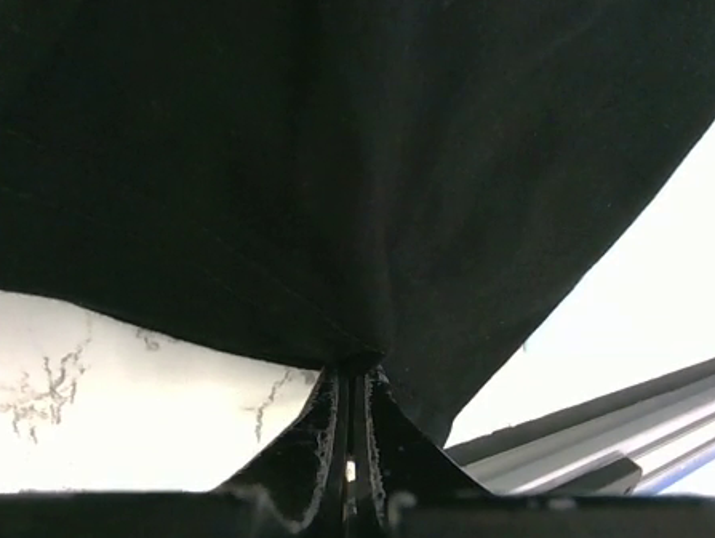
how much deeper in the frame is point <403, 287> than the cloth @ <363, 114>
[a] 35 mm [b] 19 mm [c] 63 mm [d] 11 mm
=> [a]
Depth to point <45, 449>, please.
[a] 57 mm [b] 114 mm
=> [b]
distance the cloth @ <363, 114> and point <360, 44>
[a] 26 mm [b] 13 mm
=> [b]
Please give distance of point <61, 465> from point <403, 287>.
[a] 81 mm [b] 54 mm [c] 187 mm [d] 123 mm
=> [a]
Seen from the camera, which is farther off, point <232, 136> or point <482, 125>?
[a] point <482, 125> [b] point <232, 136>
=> [a]
